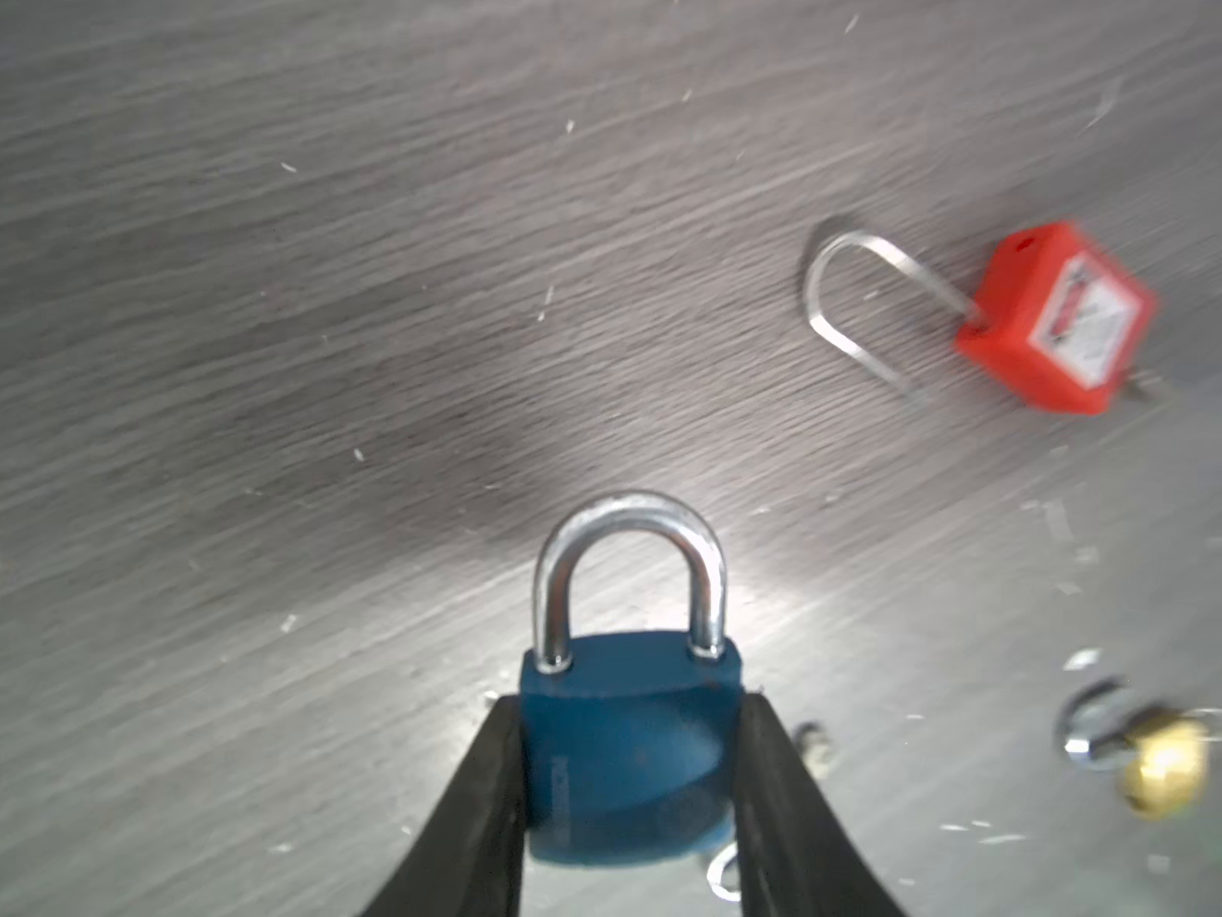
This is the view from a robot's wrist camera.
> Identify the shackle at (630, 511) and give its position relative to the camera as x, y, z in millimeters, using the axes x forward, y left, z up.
(82, -1, -11)
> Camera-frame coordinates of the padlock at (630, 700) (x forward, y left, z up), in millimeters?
(81, -1, -39)
